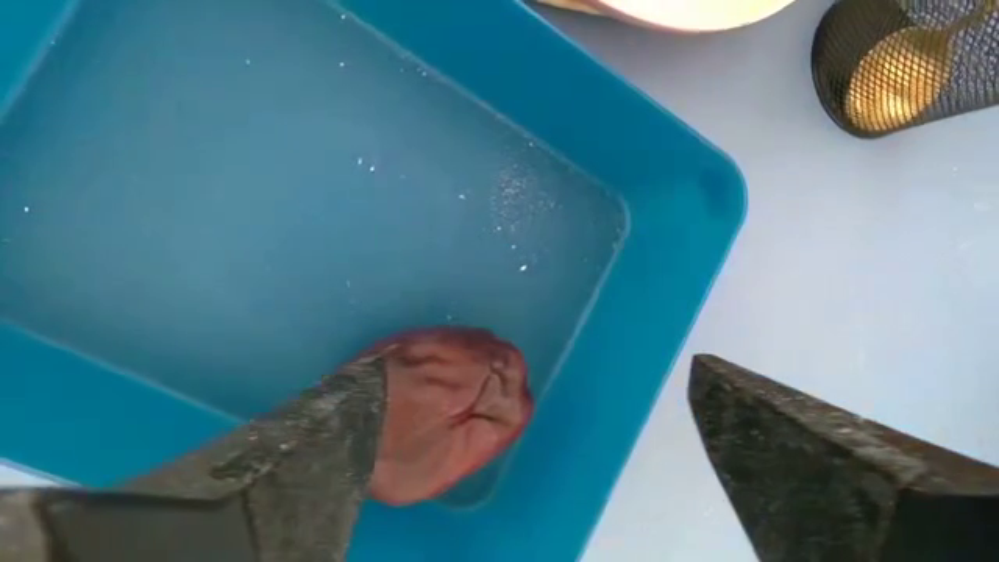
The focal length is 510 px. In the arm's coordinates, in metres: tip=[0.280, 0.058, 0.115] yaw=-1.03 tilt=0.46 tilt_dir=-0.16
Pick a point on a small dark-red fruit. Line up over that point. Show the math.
Small dark-red fruit: at (440, 412)
Where the gripper would land: (468, 337)
Gap right in the image ≈ -0.013 m
Gap up in the image ≈ -0.023 m
Image right, in the arm's axes = (cos(yaw), sin(yaw)) = (cos(-1.03), sin(-1.03)) = (0.515, -0.857)
Image up, in the arm's axes = (-sin(yaw), cos(yaw)) = (0.857, 0.515)
Move = gap right × image right + gap up × image up = -0.013 × (0.515, -0.857) + (-0.023) × (0.857, 0.515) = (-0.026, -0.001) m
Goal = tip + move = (0.280, 0.058) + (-0.026, -0.001) = (0.254, 0.057) m
Length of the move = √((-0.026)² + (-0.001)²) = 0.026 m
Lined up before moving (within 0.02 m)? 0.026 ≥ 0.02, so no
